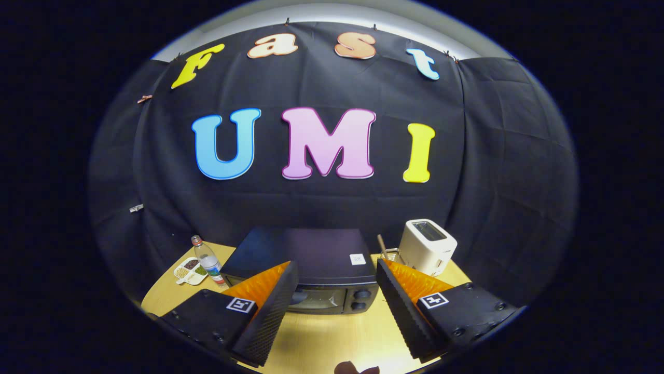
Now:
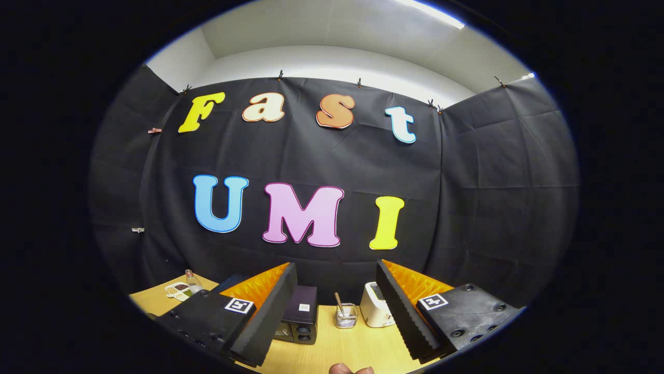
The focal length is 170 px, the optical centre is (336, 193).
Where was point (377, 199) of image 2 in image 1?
[409, 125]
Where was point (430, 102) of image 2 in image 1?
[446, 52]
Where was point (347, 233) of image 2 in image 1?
[380, 162]
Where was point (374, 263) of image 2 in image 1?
[409, 198]
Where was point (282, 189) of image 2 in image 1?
[303, 113]
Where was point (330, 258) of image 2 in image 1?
[363, 193]
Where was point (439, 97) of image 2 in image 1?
[452, 52]
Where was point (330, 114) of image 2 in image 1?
[350, 47]
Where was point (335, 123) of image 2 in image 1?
[357, 54]
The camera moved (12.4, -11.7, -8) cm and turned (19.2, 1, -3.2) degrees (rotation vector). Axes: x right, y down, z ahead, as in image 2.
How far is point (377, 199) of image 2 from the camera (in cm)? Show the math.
Match in image 1: (409, 125)
Lens distortion: too large to triangulate
Depth by eye ≈ 83.1 cm
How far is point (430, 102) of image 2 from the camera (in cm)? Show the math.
Match in image 1: (446, 52)
Lens distortion: too large to triangulate
Depth by eye ≈ 96.2 cm
